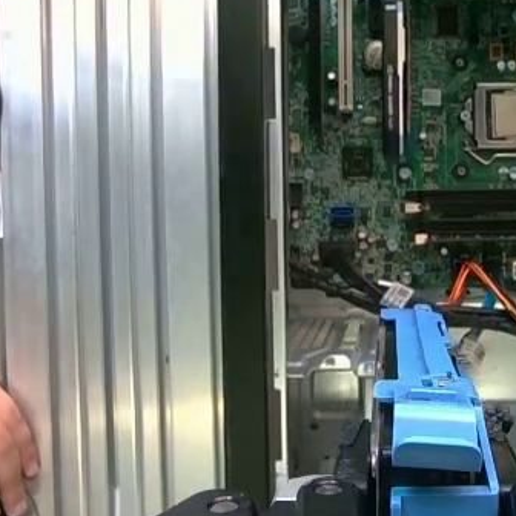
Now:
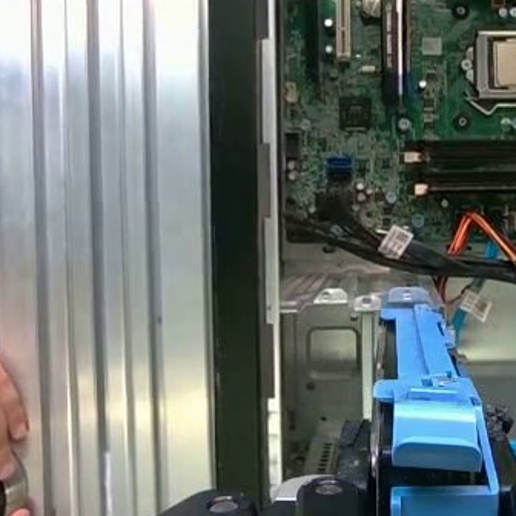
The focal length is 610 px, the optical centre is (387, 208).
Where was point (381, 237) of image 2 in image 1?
[382, 290]
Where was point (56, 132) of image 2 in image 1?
[66, 179]
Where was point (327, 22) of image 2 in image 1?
[330, 74]
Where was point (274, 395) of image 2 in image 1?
[280, 457]
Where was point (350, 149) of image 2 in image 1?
[353, 198]
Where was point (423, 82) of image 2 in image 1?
[423, 132]
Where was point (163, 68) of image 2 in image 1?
[170, 118]
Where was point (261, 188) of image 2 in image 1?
[268, 261]
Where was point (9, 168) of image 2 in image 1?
[21, 213]
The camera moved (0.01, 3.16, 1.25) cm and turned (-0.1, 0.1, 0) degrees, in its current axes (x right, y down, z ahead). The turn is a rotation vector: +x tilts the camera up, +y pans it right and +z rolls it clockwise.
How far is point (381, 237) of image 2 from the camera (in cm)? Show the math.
In image 1: (382, 290)
Lens distortion: small
Without the rotation = (382, 290) rotated by (0.1, -0.1, 0) degrees = (381, 289)
Disparity in y = 289 - 237 = 52 px
Pixels from centre = 289 - 208 = 81 px
Depth = (focal length * move down - pixels from centre * move ahead) / disparity = (610 * 3.16 - 81 * 1.25) / 52 = (1927.6 - 101.25) / 52 = 1826.35 / 52 = 35.1 cm
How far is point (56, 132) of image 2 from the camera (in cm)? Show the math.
In image 1: (66, 179)
Lens distortion: small
Without the rotation = (66, 179) rotated by (0.1, -0.1, 0) degrees = (65, 178)
Disparity in y = 178 - 132 = 46 px
Pixels from centre = 178 - 208 = -30 px
Depth = (focal length * move down - pixels from centre * move ahead) / disparity = (610 * 3.16 - (-30) * 1.25) / 46 = (1927.6 - (-37.5)) / 46 = 1965.1 / 46 = 42.7 cm
